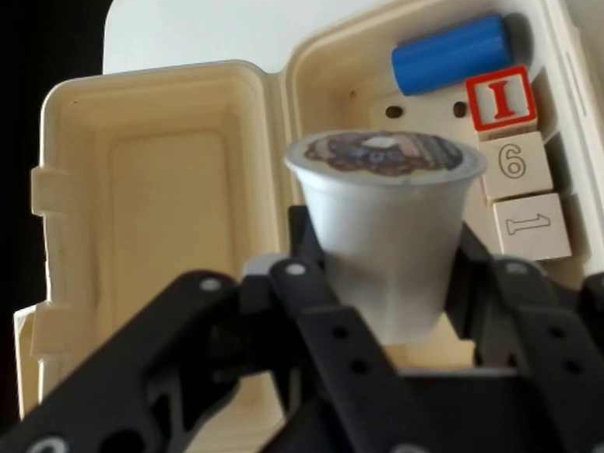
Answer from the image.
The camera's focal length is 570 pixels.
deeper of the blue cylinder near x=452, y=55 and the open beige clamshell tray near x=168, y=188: the open beige clamshell tray
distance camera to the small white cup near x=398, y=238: 13cm
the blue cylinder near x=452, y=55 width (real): 3cm
